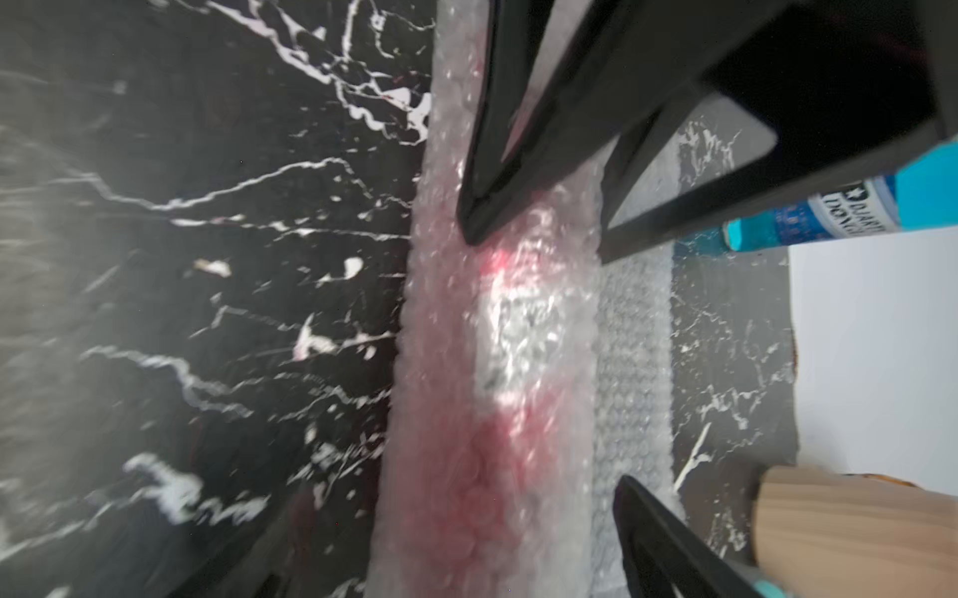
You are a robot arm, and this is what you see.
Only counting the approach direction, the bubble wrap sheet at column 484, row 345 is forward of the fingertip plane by 0.8 inches.
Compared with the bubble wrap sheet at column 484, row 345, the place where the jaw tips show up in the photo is lower.
